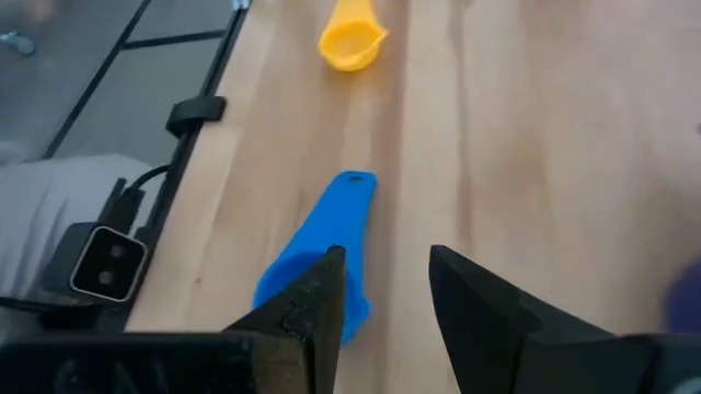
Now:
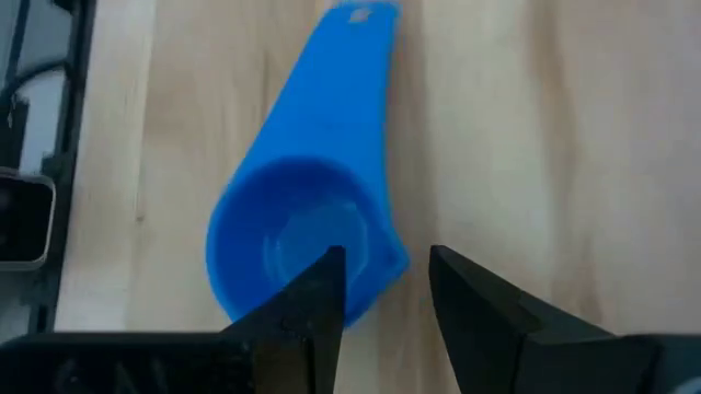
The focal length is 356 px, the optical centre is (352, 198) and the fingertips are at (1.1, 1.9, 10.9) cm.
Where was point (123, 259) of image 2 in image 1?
[180, 307]
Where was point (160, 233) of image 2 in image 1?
[212, 292]
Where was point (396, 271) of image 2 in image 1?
[360, 320]
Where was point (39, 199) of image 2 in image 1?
[136, 256]
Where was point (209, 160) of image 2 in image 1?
[256, 248]
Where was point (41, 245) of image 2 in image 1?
[127, 289]
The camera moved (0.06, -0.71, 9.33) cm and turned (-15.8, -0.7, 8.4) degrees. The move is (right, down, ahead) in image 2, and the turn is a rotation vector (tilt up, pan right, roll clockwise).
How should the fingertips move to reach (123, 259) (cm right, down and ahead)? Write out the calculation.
In image 1: (180, 307)
Lens distortion: small
With the camera's turn undone = (180, 307) rotated by (15.8, 0.7, -8.4) degrees = (204, 228)
Disparity in x = 204 - 123 = 81 px
Pixels from centre = 204 - 352 = -148 px
Depth = (focal length * move right - pixels from centre * move ahead) / disparity = (356 * 0.06 - (-148) * 9.33) / 81 = (21.36 - (-1380.84)) / 81 = 1402.2 / 81 = 17.3 cm
Right of the camera ~ -11.3 cm
Down from the camera ~ 3.0 cm
Offset = (right, down, depth) - fingertips = (-11.3, 3.0, 17.3) - (1.1, 1.9, 10.9) = (-12.4, 1.1, 6.4) cm
Is that point where the fingertips would close? no
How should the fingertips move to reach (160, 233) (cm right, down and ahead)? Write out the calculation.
In image 1: (212, 292)
Lens distortion: small
With the camera's turn undone = (212, 292) rotated by (15.8, 0.7, -8.4) degrees = (230, 210)
Disparity in x = 230 - 160 = 70 px
Pixels from centre = 230 - 352 = -122 px
Depth = (focal length * move right - pixels from centre * move ahead) / disparity = (356 * 0.06 - (-122) * 9.33) / 70 = (21.36 - (-1138.26)) / 70 = 1159.62 / 70 = 16.6 cm
Right of the camera = (x - centre x) * depth / focal length = (160 - 352) * 16.6 / 356 = -9.0 cm
Down from the camera = (y - centre y) * depth / focal length = (233 - 198) * 16.6 / 356 = 1.6 cm
Offset = (right, down, depth) - fingertips = (-9.0, 1.6, 16.6) - (1.1, 1.9, 10.9) = (-10.1, -0.3, 5.7) cm
Is that point where the fingertips would close? no
